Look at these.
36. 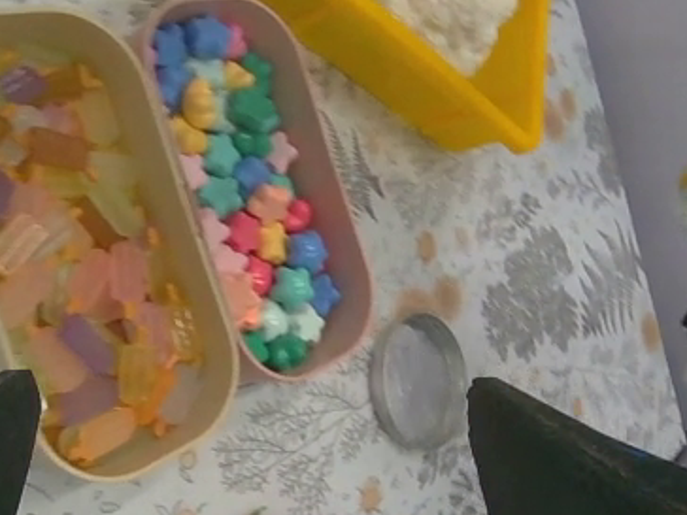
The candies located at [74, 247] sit 30.2 centimetres from the camera.
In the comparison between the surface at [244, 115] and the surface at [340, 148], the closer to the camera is the surface at [244, 115].
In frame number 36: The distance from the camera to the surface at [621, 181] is 80.5 centimetres.
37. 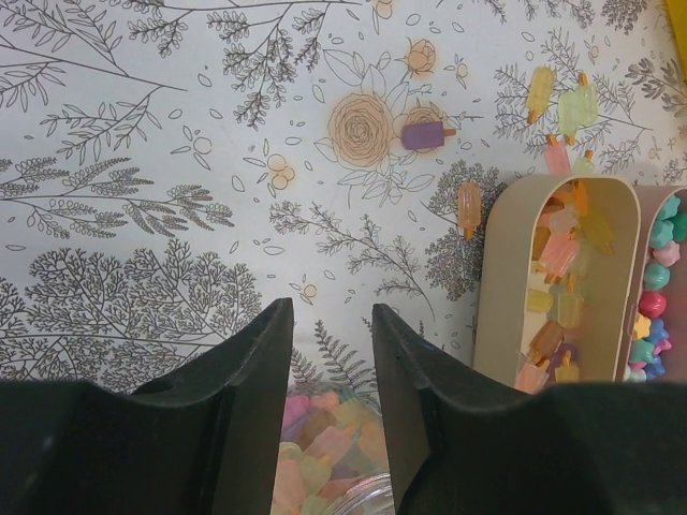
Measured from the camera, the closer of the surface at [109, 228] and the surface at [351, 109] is the surface at [109, 228].
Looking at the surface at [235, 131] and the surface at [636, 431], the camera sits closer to the surface at [636, 431].
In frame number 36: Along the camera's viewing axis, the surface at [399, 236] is 49.6 centimetres out.
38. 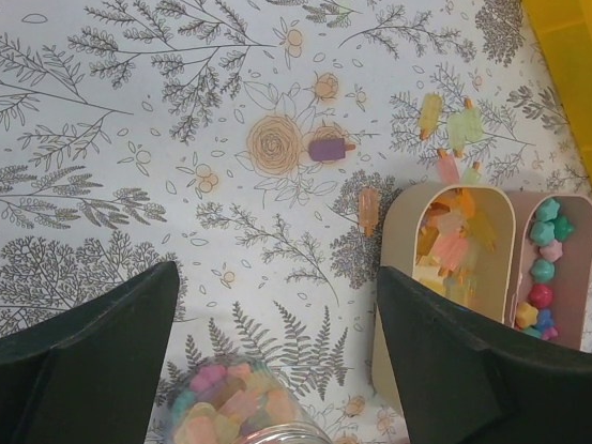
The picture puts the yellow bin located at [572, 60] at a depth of 36.0 centimetres.
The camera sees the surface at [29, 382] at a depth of 6.2 centimetres.
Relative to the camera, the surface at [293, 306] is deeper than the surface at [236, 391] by 5.1 centimetres.
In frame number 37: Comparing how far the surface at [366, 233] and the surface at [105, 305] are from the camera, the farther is the surface at [366, 233].
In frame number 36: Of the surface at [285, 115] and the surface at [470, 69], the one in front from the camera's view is the surface at [285, 115].
